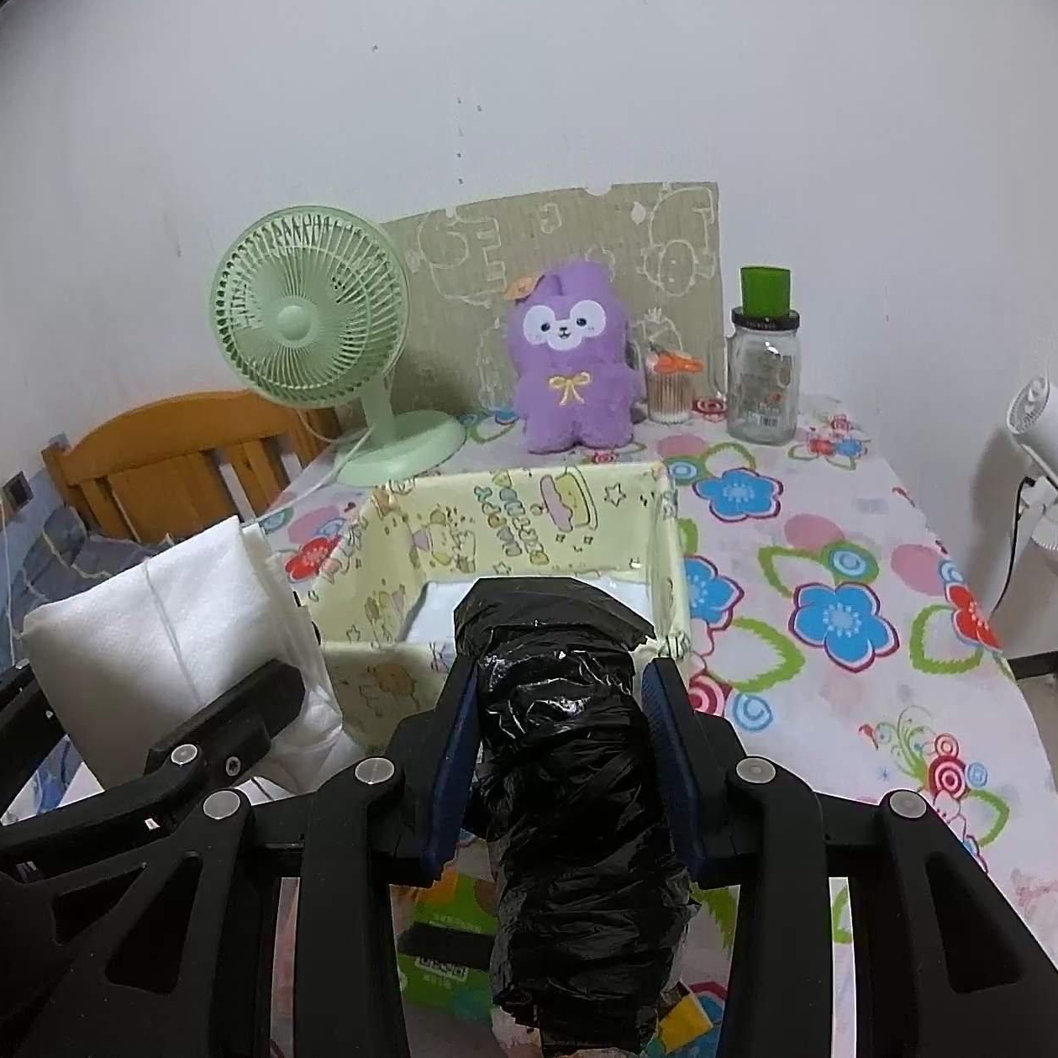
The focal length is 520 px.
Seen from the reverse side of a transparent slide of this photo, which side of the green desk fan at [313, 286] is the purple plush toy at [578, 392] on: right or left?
Left.
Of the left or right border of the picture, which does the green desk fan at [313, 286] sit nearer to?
Left.
